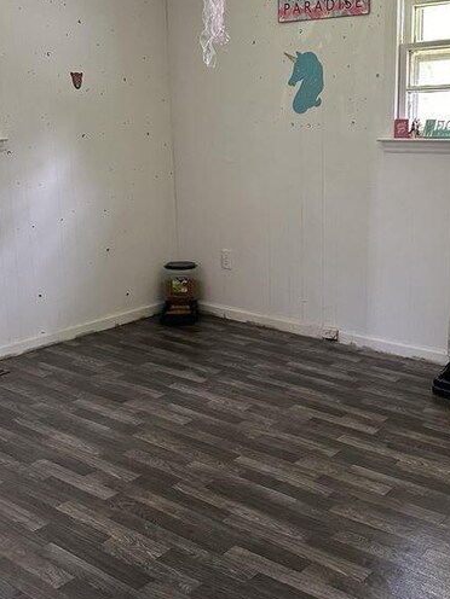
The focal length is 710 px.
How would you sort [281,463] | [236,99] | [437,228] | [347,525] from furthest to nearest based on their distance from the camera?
[236,99], [437,228], [281,463], [347,525]

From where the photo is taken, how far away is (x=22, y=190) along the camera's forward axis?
14.1ft

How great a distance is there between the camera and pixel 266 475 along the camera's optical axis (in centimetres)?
285

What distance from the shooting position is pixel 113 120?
4707 mm

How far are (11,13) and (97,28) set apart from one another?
593 mm

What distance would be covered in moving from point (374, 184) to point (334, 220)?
36 cm

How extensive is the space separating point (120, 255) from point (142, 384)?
4.31ft

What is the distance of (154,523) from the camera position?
256 cm

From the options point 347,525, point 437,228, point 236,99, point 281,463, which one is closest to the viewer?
point 347,525

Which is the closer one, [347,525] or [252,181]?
[347,525]

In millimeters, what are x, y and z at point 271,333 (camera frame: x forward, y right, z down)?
(4632, 309, 222)

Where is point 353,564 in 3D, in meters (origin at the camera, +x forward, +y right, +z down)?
(2.27, 0.41, 0.84)

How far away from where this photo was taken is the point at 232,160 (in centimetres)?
472

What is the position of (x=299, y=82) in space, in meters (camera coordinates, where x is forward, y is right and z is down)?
(4.22, 0.45, -1.33)

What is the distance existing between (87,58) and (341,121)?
5.49ft

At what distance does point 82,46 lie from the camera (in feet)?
14.6

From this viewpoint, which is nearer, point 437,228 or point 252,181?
point 437,228

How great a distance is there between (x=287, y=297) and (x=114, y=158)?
58.4 inches

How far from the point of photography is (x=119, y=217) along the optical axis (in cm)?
485

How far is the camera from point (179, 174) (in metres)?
5.09

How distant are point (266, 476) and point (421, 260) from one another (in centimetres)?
171

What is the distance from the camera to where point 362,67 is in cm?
394

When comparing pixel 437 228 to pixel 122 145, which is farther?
pixel 122 145
